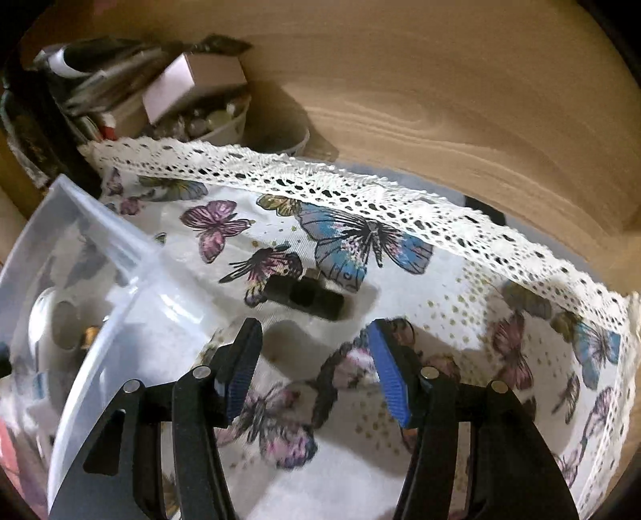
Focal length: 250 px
From the lens, the small black block at pixel (305, 294) is about 136 mm away.
The physical width of the small black block at pixel (305, 294) comes out to 20 mm.
At full length, the small black block at pixel (305, 294) measures close to 46 mm.
The estimated distance from the bin at pixel (116, 288) to the small black block at pixel (305, 294) is 140 mm.
In this image, the depth of the bin at pixel (116, 288) is roughly 139 mm.
